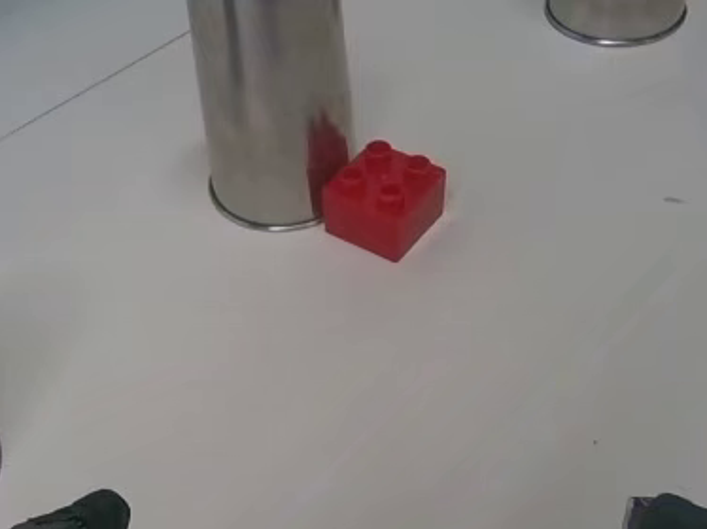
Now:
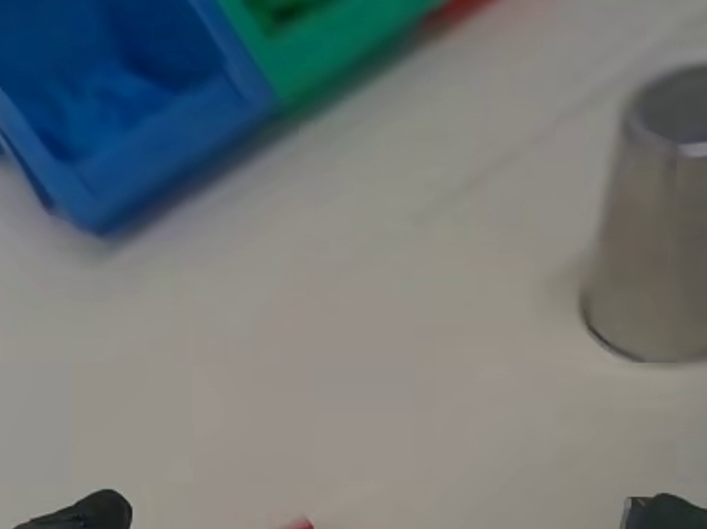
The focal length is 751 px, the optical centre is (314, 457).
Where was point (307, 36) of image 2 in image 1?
out of view
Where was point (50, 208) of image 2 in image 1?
out of view
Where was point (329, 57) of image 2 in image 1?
out of view
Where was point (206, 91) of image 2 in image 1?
out of view
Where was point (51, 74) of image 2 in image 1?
out of view
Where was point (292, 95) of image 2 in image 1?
out of view
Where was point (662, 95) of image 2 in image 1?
out of view
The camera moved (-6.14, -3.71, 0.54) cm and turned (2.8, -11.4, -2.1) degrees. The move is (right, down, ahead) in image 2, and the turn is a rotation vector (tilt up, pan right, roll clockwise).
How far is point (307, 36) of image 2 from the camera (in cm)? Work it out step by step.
Same point in image 1: out of view, so can't triangulate
Depth by eye ≈ 37.4 cm
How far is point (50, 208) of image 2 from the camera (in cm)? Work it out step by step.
Same point in image 1: out of view, so can't triangulate
Depth by eye ≈ 39.9 cm
